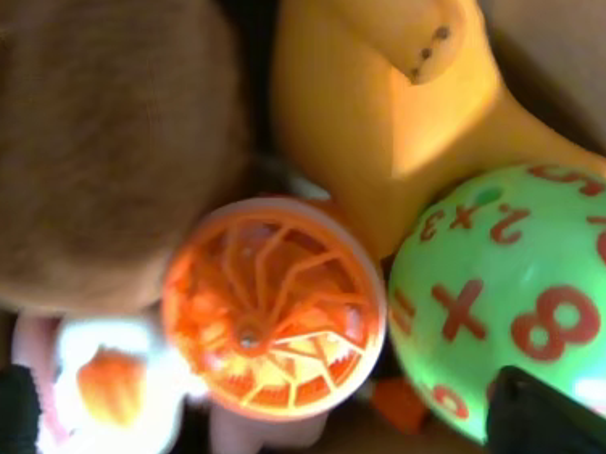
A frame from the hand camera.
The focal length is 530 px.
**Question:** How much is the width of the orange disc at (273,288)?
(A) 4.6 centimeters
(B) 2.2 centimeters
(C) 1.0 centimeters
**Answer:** A

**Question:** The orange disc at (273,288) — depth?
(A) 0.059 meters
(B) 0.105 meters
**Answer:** B

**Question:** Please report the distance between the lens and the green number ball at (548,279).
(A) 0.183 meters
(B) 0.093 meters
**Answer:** B

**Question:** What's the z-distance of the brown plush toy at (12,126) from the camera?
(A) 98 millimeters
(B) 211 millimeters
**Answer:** A

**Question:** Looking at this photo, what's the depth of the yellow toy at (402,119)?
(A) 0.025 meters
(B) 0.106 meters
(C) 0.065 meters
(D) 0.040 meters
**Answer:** B

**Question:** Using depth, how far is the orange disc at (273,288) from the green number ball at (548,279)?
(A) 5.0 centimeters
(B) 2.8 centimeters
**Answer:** A

